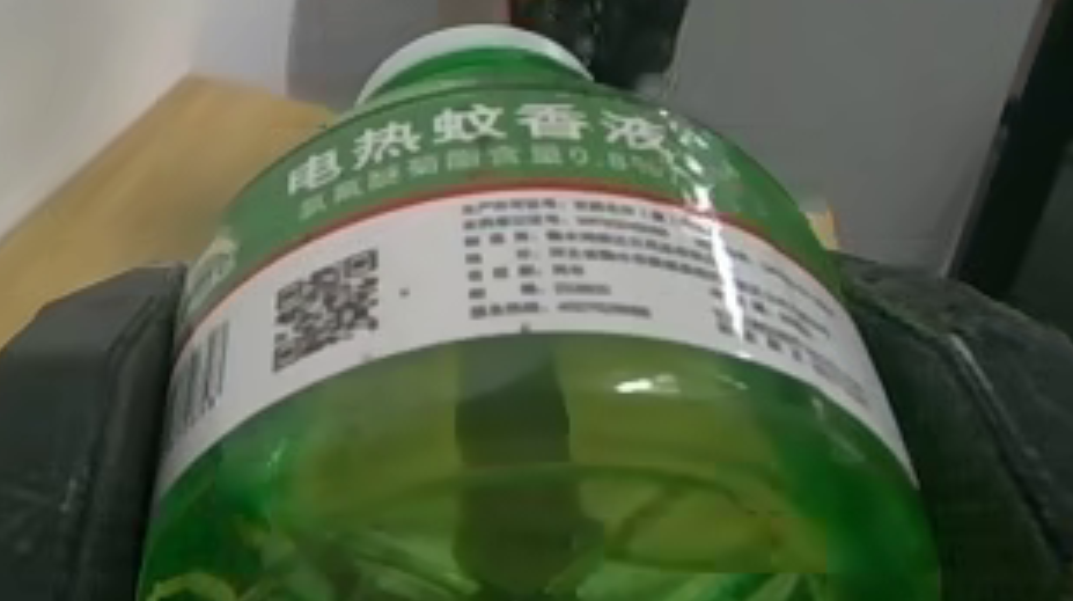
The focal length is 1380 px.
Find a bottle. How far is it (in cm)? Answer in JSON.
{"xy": [539, 557], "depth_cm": 6.9}
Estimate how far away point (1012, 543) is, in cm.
6.5
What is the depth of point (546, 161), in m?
0.074
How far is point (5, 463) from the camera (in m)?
0.068
